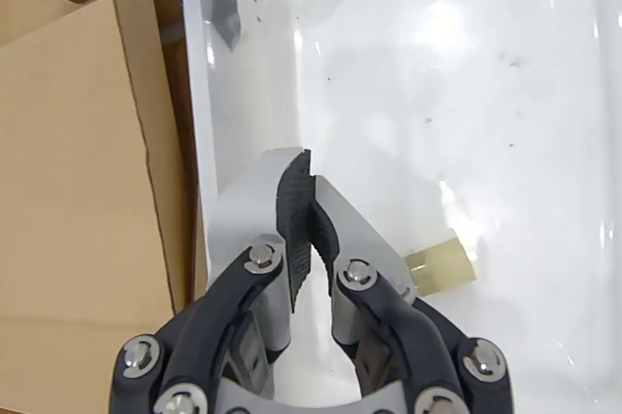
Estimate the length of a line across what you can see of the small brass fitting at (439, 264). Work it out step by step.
Physical size ≈ 2.6 cm
Opposite edges: (432, 246), (449, 288)
Size in the image = sqrt((449 - 432)^2 + (288 - 246)^2) = 45 px
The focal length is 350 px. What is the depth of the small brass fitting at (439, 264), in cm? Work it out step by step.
Depth = focal length * physical size / size in the image = 350 * 2.6 / 45 = 20.2 cm
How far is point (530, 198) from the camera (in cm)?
19.2
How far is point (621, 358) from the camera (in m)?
0.180
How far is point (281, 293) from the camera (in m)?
0.092
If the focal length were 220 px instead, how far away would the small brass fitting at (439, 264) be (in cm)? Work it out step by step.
Depth = focal length * physical size / size in the image = 220 * 2.6 / 45 = 12.7 cm
